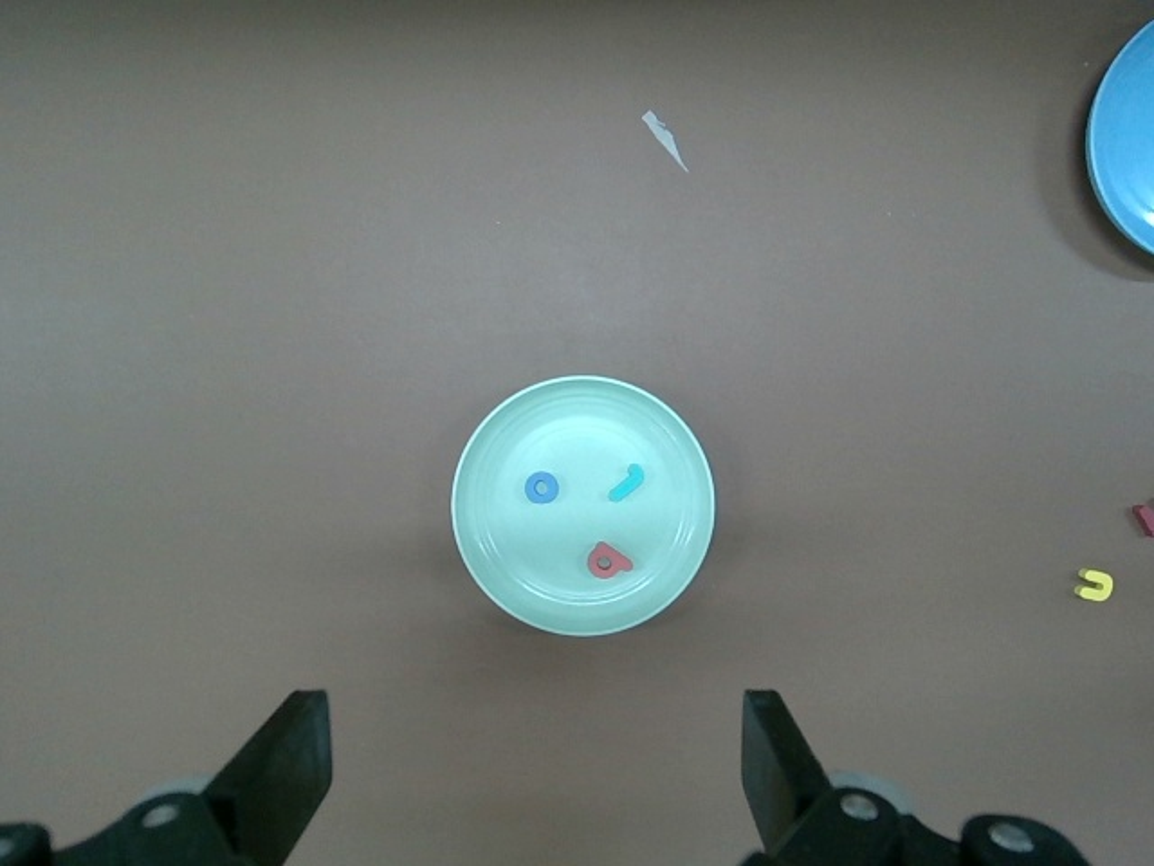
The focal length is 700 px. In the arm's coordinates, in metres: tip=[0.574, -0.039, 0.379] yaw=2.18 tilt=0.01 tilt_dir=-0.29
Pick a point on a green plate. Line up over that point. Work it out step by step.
Green plate: pixel (583, 486)
Where the gripper would land: (574, 475)
Gap right in the image ≈ 0.006 m
Gap up in the image ≈ -0.008 m
Image right, in the arm's axes = (cos(yaw), sin(yaw)) = (cos(2.18), sin(2.18)) = (-0.572, 0.820)
Image up, in the arm's axes = (-sin(yaw), cos(yaw)) = (-0.820, -0.572)
Move = gap right × image right + gap up × image up = 0.006 × (-0.572, 0.820) + (-0.008) × (-0.820, -0.572) = (0.003, 0.009) m
New position = tip + move = (0.574, -0.039) + (0.003, 0.009) = (0.577, -0.030) m
Distance to move = √(0.003² + 0.009²) = 0.009 m
Lined up already (within 0.02 m)? 0.009 < 0.02, so yes
